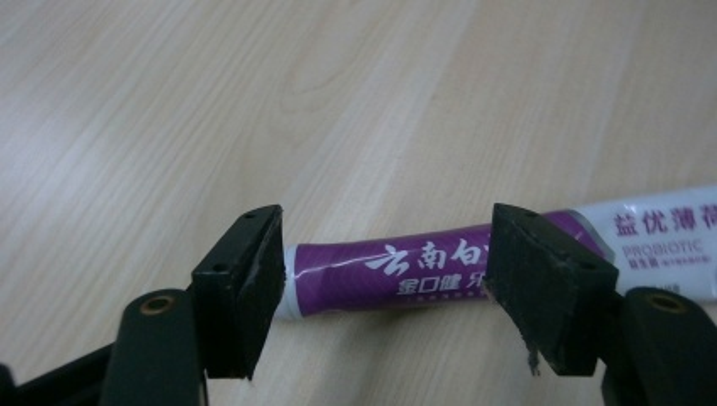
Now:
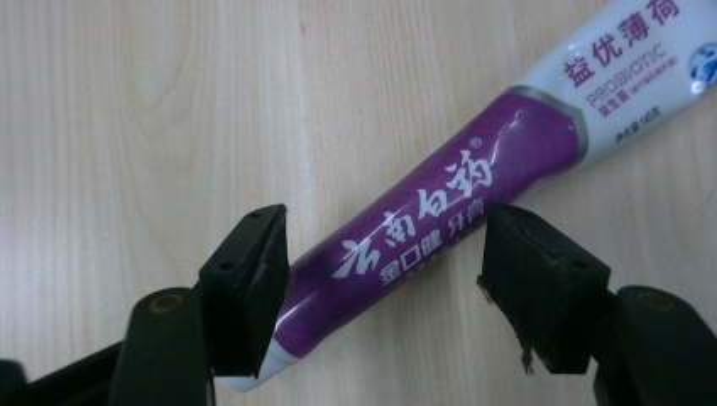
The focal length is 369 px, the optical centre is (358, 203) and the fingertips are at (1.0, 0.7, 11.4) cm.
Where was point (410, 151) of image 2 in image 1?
[465, 219]
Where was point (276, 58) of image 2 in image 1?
[403, 107]
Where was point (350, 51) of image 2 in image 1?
[459, 130]
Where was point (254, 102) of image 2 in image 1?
[370, 126]
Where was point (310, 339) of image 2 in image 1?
[322, 302]
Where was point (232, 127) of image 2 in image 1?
[344, 135]
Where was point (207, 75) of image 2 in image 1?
[348, 92]
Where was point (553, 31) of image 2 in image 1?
[620, 192]
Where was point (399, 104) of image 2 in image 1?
[475, 183]
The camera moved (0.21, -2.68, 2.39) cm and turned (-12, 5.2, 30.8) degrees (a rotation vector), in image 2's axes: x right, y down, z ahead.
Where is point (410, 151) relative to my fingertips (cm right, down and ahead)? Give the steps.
Same point in image 1: (465, 219)
Lens distortion: small
Corrected for the turn = (465, 219) rotated by (12, -5.2, -30.8) degrees = (406, 96)
Shift in y = 96 - 151 = -55 px
Pixels from centre = 96 - 203 = -107 px
Depth = (focal length * move down - pixels from centre * move ahead) / shift = (369 * (-2.68) - (-107) * 2.39) / (-55) = (-988.92 - (-255.73)) / (-55) = -733.19 / (-55) = 13.3 cm
Right of the camera = (x - centre x) * depth / focal length = (410 - 358) * 13.3 / 369 = 1.9 cm
Down from the camera = (y - centre y) * depth / focal length = (151 - 203) * 13.3 / 369 = -1.9 cm
Offset = (right, down, depth) - fingertips = (1.9, -1.9, 13.3) - (1.0, 0.7, 11.4) = (0.9, -2.6, 1.9) cm
Is that point where the fingertips would close? no
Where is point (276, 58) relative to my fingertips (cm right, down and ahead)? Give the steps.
Same point in image 1: (403, 107)
Lens distortion: small
Corrected for the turn = (403, 107) rotated by (12, -5.2, -30.8) degrees = (292, 21)
Shift in y = 21 - 58 = -37 px
Pixels from centre = 21 - 203 = -182 px
Depth = (focal length * move down - pixels from centre * move ahead) / shift = (369 * (-2.68) - (-182) * 2.39) / (-37) = (-988.92 - (-434.98)) / (-37) = -553.94 / (-37) = 15.0 cm
Right of the camera = (x - centre x) * depth / focal length = (276 - 358) * 15.0 / 369 = -3.3 cm
Down from the camera = (y - centre y) * depth / focal length = (58 - 203) * 15.0 / 369 = -5.9 cm
Offset = (right, down, depth) - fingertips = (-3.3, -5.9, 15.0) - (1.0, 0.7, 11.4) = (-4.3, -6.6, 3.6) cm
Is that point where the fingertips would close? no
